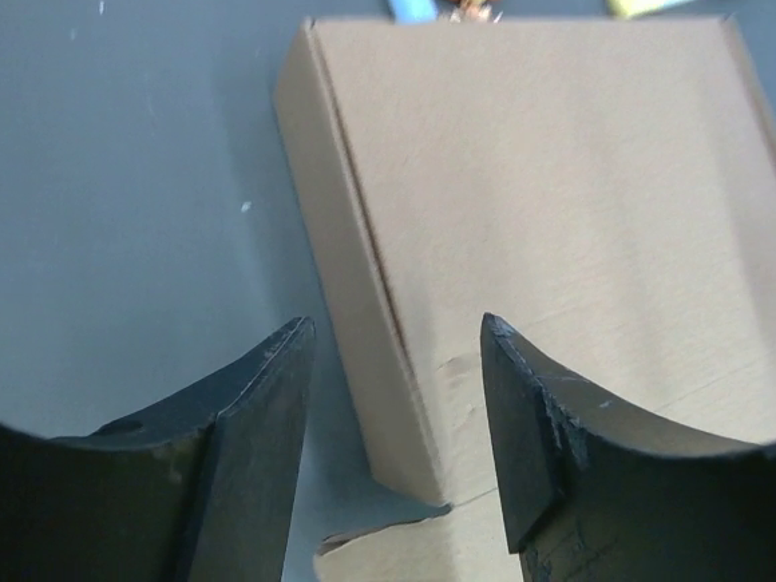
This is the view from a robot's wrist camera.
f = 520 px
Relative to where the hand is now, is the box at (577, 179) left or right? From the hand's current position, the box at (577, 179) is to the right.
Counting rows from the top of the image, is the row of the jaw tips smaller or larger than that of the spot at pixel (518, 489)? The row number is smaller for the jaw tips.
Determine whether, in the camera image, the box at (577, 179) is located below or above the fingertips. The box at (577, 179) appears above the fingertips in the camera image.
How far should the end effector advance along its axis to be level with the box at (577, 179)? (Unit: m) For the fingertips to be even with the box at (577, 179), the arm must advance 0.094 m.
